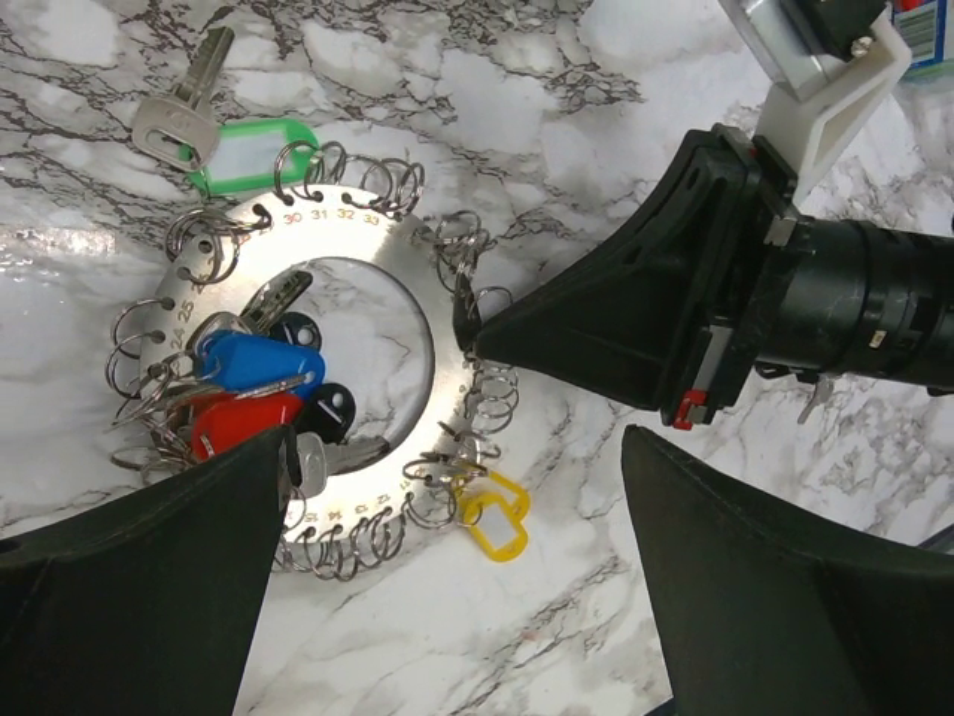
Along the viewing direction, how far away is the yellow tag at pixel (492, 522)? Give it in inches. 11.4 inches or so.
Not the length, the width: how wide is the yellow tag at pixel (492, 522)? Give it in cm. I'd put it at 2.3 centimetres.
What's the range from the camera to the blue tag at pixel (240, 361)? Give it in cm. That's 20.0 centimetres.
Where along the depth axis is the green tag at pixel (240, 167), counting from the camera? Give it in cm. Its depth is about 20.8 centimetres.
